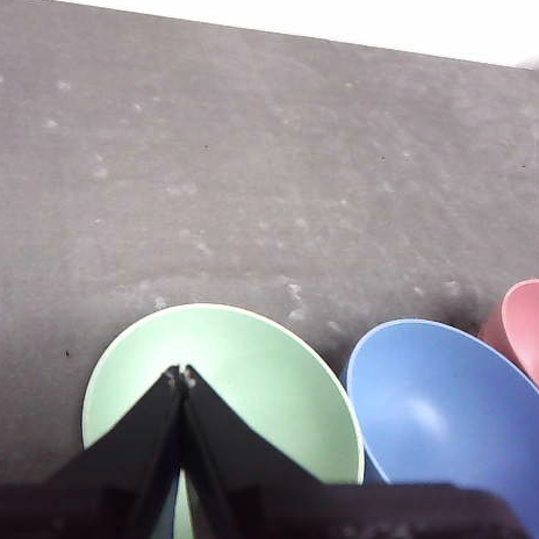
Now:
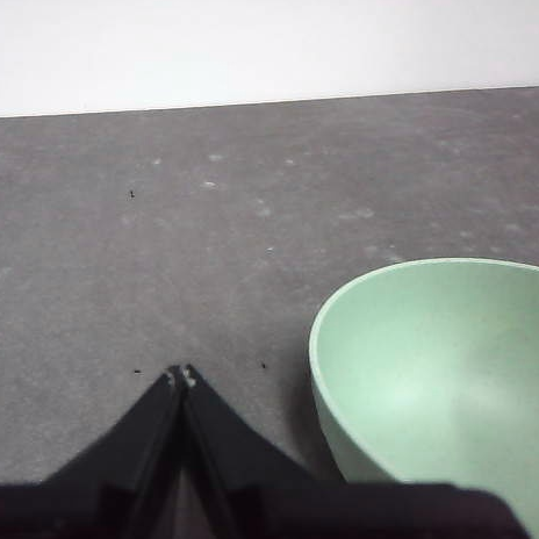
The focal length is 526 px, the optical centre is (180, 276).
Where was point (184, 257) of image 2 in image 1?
[13, 221]
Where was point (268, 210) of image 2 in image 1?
[105, 171]
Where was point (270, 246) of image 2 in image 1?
[97, 218]
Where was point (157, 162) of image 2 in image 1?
[0, 80]
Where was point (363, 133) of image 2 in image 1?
[213, 80]
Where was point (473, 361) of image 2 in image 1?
[220, 373]
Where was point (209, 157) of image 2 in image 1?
[58, 84]
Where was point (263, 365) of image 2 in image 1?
[66, 353]
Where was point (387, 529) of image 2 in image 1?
on the gripper
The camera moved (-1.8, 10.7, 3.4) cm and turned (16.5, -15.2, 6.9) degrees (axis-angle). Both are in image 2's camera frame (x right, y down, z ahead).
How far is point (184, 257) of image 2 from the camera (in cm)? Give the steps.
In image 1: (13, 221)
Lens distortion: small
Corrected for the turn = (13, 221) rotated by (-16.5, 15.2, -6.9) degrees = (161, 385)
Shift in y = 385 - 257 = 128 px
Pixels from centre = 385 - 276 = 109 px
Depth = (focal length * move down - pixels from centre * move ahead) / shift = (526 * 10.7 - 109 * 3.4) / 128 = (5628.2 - 370.6) / 128 = 5257.6 / 128 = 41.1 cm
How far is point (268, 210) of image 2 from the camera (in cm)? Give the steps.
In image 1: (105, 171)
Lens distortion: small
Corrected for the turn = (105, 171) rotated by (-16.5, 15.2, -6.9) degrees = (243, 326)
Shift in y = 326 - 210 = 116 px
Pixels from centre = 326 - 276 = 50 px
Depth = (focal length * move down - pixels from centre * move ahead) / shift = (526 * 10.7 - 50 * 3.4) / 116 = (5628.2 - 170) / 116 = 5458.2 / 116 = 47.1 cm
